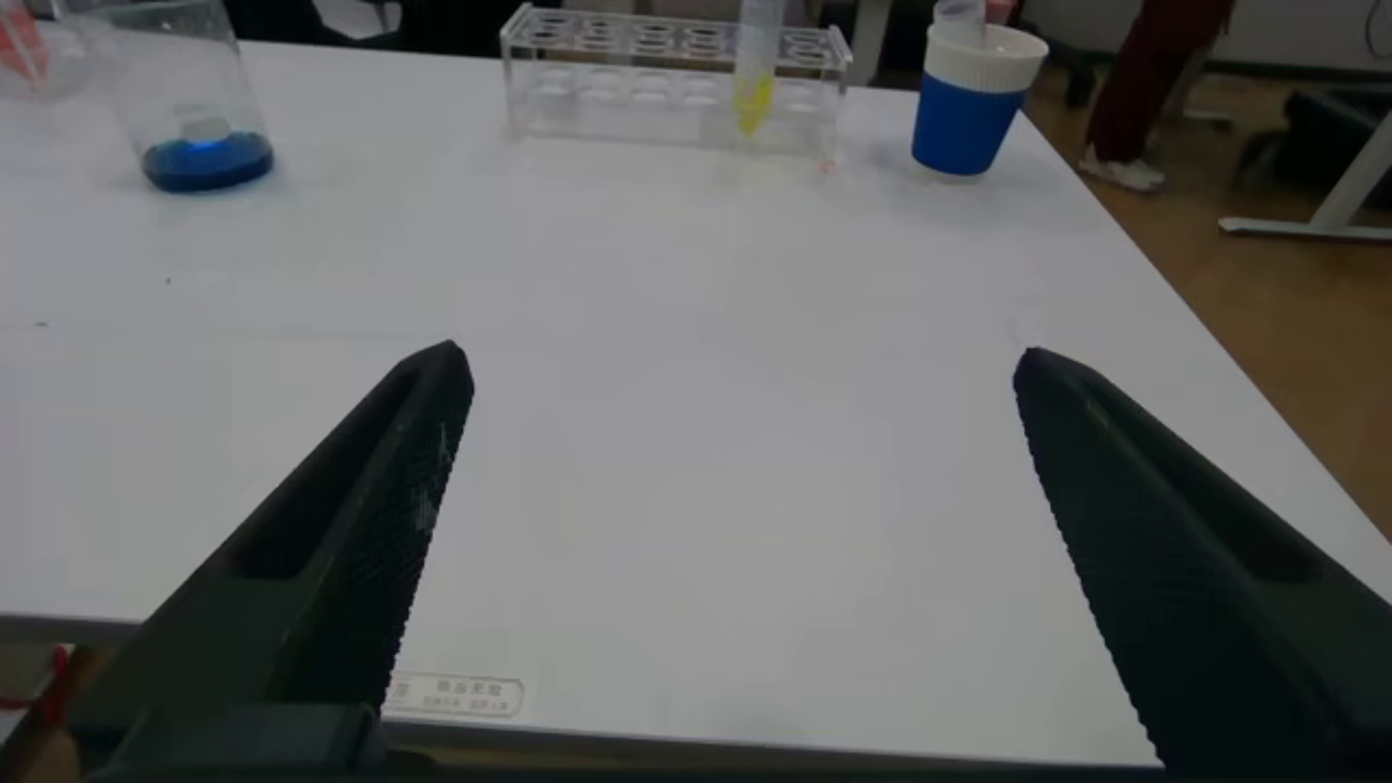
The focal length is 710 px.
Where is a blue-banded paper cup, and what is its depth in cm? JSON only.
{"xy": [979, 77], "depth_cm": 45.0}
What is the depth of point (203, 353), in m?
0.324
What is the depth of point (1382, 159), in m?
1.828
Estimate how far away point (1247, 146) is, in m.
2.491
